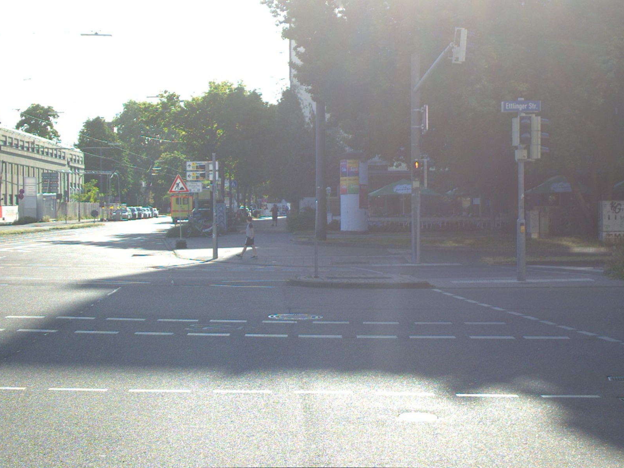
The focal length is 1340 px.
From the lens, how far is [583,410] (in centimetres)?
1083

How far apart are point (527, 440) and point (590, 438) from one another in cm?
52

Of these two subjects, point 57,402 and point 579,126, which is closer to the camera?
point 57,402

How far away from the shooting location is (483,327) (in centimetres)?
1781

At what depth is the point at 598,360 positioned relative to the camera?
567 inches

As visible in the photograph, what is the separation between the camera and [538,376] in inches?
505

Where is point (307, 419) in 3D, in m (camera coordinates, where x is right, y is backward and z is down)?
(-0.03, -10.19, 1.41)

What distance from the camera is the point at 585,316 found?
1924cm

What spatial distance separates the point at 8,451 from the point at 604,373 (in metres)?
6.66

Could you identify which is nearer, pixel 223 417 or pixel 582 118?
pixel 223 417

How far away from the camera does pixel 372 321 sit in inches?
731

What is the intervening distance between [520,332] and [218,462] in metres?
9.60

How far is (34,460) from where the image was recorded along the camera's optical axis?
841 centimetres

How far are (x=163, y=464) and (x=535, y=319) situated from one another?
37.3ft

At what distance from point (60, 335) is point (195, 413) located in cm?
613

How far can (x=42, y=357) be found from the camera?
13846mm

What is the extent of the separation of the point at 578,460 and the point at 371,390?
3.30 meters

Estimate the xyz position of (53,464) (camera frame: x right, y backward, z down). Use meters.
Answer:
(-1.61, -8.34, 1.43)

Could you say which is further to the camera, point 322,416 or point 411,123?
point 411,123

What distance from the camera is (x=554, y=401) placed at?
11.3m

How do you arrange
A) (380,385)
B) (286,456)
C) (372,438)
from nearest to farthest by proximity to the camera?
(286,456), (372,438), (380,385)

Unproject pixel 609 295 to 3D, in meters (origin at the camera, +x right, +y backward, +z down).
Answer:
(5.02, -22.56, 1.04)

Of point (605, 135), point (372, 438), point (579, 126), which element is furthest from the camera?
point (605, 135)
